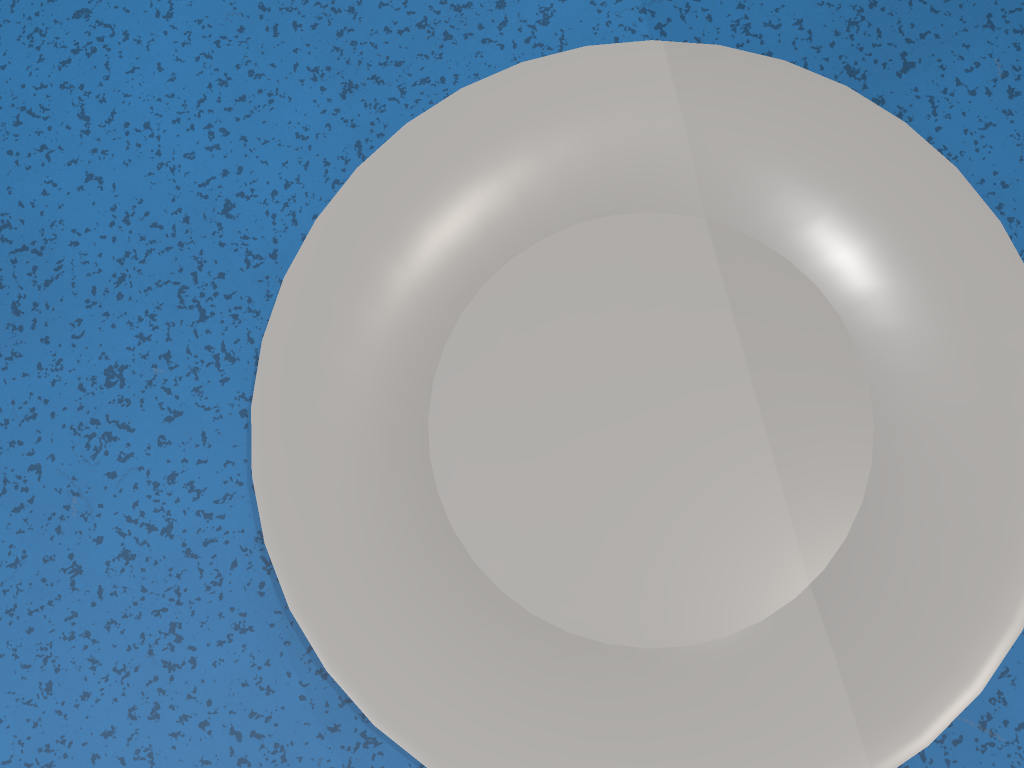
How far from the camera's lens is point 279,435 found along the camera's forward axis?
11.06 inches

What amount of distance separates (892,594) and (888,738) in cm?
2.9

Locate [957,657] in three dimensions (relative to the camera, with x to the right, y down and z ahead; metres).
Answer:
(0.091, 0.056, 0.260)

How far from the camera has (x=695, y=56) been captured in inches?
11.50

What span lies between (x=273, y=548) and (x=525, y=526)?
5.5 centimetres

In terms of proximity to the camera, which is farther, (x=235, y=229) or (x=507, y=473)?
(x=235, y=229)

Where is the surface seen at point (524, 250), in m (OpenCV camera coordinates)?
(0.003, -0.031, 0.296)

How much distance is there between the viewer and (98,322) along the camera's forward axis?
0.30 meters

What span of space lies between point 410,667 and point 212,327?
0.10m

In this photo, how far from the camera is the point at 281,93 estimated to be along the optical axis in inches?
12.37

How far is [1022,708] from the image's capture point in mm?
270

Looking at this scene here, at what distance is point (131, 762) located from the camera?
28.2 cm

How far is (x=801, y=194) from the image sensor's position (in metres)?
0.29

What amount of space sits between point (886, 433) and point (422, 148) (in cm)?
12.2

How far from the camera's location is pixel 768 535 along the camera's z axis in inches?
10.93

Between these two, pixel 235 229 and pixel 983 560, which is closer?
pixel 983 560

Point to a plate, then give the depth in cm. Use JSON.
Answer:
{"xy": [650, 423], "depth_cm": 28.5}

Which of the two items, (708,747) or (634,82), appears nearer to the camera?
(708,747)
